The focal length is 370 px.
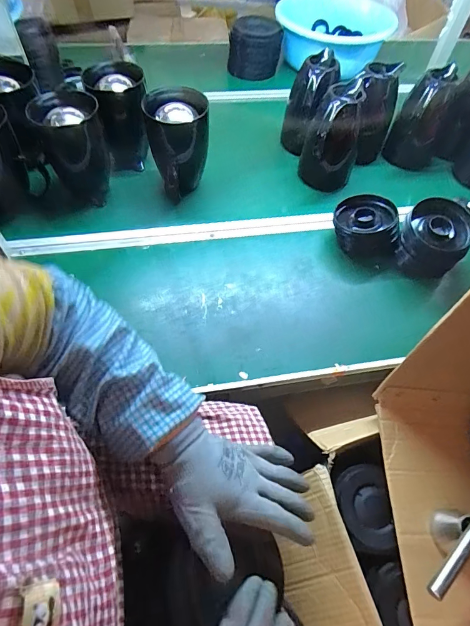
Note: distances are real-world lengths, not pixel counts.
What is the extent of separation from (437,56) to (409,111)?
0.505 metres

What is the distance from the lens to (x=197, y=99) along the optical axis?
0.754 meters

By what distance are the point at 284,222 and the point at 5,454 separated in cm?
69.8

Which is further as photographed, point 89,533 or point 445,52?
point 445,52

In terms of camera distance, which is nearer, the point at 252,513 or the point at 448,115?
the point at 252,513

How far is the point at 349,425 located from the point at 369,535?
0.544ft

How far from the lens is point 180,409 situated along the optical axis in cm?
35.8

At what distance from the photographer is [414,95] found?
0.874 metres

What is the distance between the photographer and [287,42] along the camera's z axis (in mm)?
1126

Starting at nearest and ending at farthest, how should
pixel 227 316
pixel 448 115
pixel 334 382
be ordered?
pixel 227 316, pixel 334 382, pixel 448 115

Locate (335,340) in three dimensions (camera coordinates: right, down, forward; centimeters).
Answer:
(18.6, 5.0, 68.5)

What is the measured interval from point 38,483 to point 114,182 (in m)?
0.757

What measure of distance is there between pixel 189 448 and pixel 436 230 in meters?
0.638

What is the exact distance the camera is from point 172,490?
0.340 meters

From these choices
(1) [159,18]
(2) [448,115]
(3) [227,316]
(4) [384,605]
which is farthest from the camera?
(1) [159,18]

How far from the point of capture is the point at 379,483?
0.589 meters

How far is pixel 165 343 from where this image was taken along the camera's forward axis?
65.1 centimetres

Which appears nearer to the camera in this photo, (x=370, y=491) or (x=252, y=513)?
(x=252, y=513)

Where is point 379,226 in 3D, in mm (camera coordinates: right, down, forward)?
(289, -173, 738)

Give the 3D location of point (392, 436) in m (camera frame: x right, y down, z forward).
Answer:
(0.256, 0.201, 0.603)

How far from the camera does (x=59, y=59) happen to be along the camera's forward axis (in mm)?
1014

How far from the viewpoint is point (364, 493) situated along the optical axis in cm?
58.3

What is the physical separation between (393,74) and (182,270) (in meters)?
0.663
